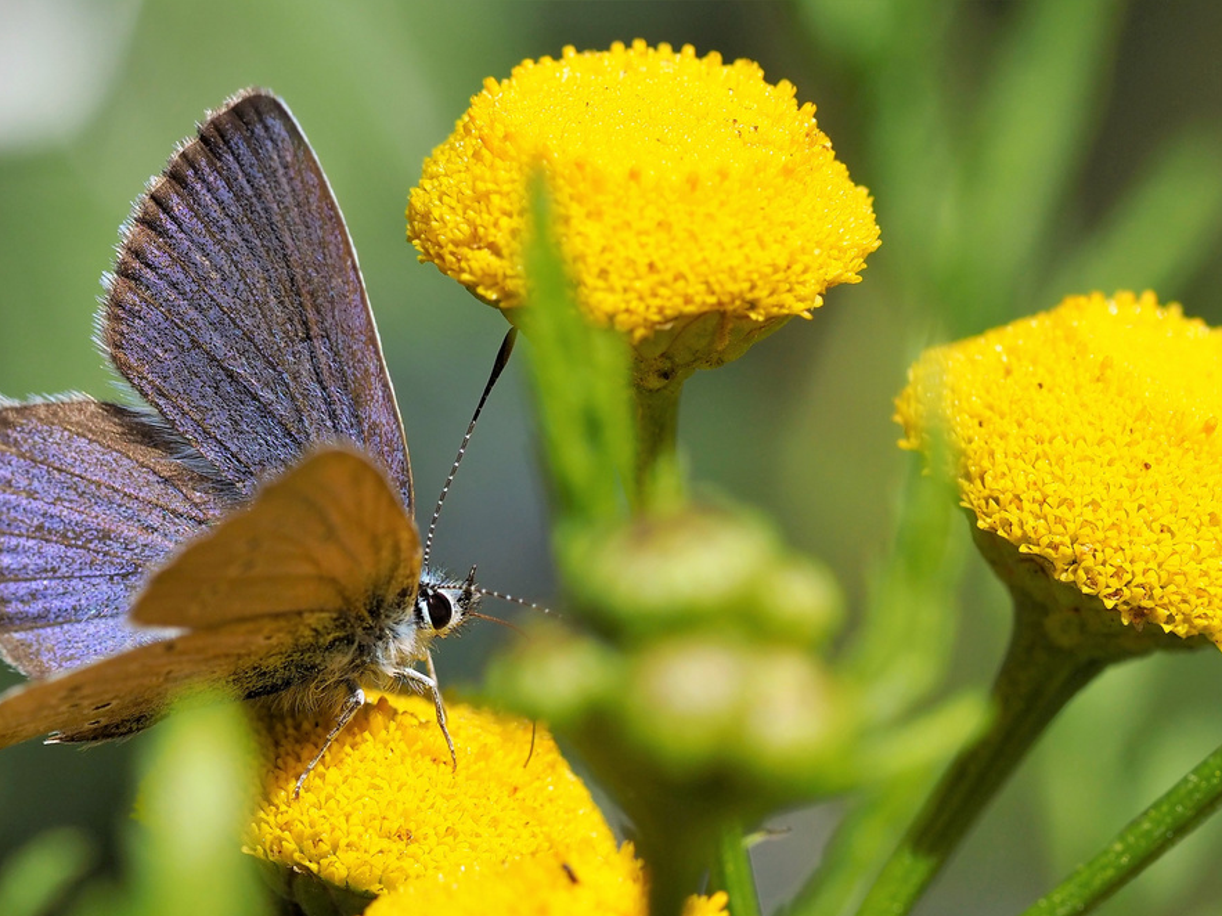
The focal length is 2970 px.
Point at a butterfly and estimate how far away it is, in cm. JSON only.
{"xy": [204, 473], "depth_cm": 8.0}
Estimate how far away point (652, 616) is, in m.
0.048
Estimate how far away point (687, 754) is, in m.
0.048
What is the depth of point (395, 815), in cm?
6.6
